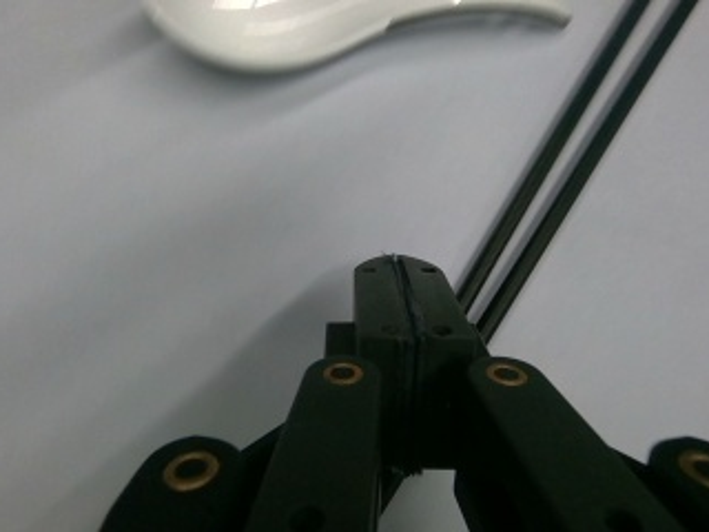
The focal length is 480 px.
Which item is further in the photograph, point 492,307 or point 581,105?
point 581,105

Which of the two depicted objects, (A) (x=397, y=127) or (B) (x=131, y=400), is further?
(A) (x=397, y=127)

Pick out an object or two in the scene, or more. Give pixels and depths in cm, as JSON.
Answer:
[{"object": "white spoon", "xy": [326, 27], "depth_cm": 14.0}]

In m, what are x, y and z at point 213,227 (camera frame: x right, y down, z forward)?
(-0.036, -0.010, 0.123)

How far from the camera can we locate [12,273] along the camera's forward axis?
0.372 feet

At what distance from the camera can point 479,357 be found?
0.238 feet

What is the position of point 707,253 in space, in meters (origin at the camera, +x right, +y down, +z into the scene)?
(0.101, -0.003, 0.136)

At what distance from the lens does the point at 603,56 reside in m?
0.160

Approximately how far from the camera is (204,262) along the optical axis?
0.120m

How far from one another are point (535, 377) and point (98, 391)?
92 mm

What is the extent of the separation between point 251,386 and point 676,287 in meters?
0.116

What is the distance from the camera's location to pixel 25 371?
10.6 cm

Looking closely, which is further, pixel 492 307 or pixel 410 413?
pixel 492 307

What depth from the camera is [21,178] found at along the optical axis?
0.402 ft

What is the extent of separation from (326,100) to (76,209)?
74 millimetres

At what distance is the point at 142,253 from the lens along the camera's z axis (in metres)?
0.119

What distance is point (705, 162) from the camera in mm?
148
